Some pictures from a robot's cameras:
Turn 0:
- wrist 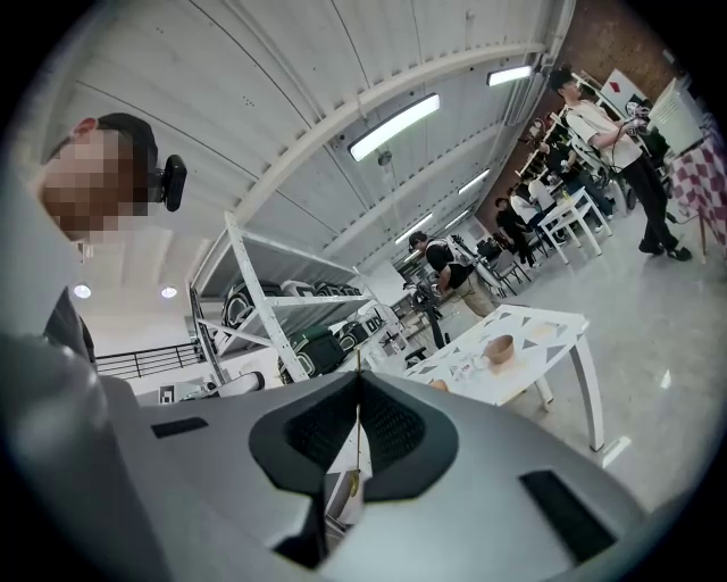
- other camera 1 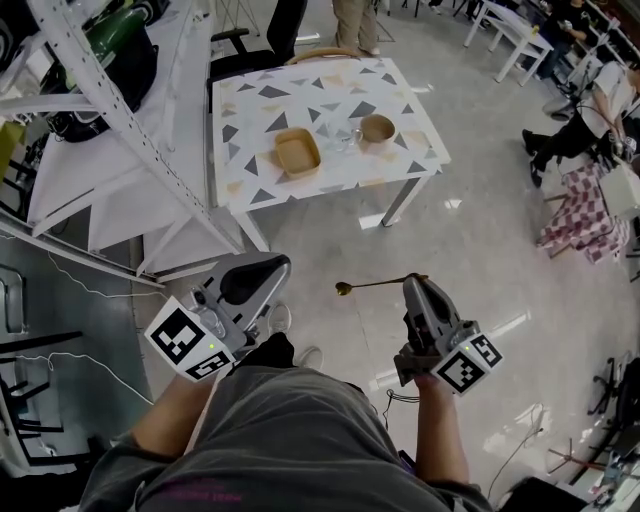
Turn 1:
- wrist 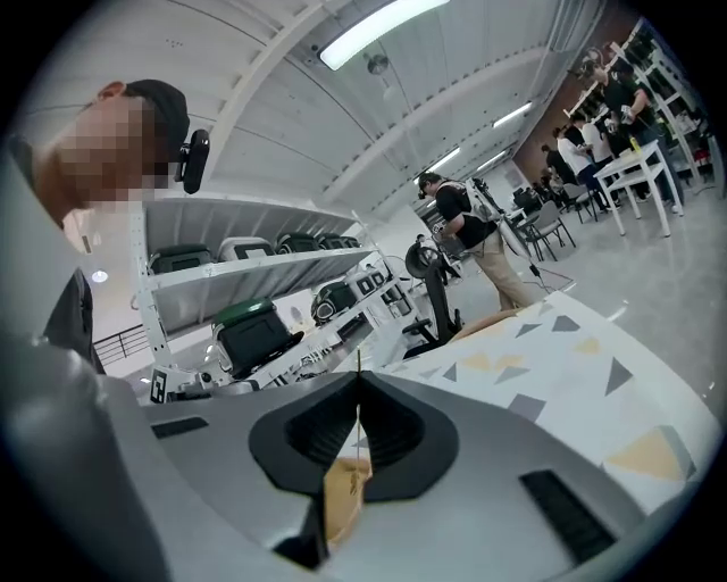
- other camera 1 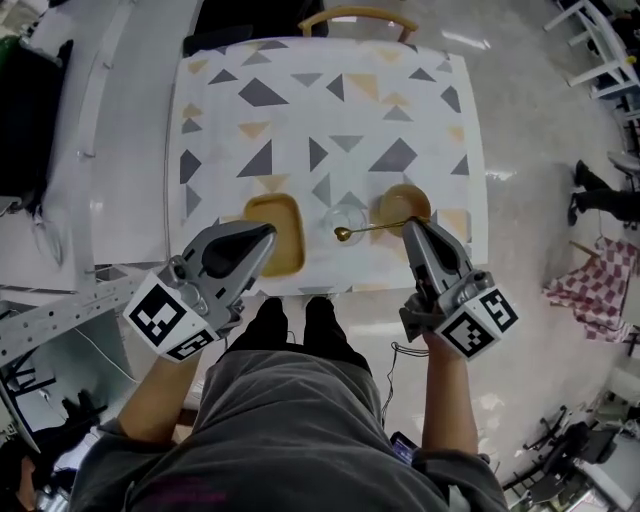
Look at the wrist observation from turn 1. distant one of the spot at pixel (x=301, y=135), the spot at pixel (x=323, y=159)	the spot at pixel (x=323, y=159)
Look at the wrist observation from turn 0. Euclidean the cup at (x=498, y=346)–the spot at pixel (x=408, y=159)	3.03 m
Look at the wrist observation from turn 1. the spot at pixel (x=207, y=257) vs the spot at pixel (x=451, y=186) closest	the spot at pixel (x=207, y=257)
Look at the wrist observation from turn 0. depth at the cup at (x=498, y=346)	0.51 m
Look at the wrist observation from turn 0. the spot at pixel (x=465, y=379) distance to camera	0.53 m
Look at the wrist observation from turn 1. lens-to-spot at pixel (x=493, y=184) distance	4.10 m
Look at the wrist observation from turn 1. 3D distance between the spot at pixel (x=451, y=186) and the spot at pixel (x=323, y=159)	1.77 m
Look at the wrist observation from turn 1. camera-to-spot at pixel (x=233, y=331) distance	0.53 m
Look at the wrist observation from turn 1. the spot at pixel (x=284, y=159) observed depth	1.68 m
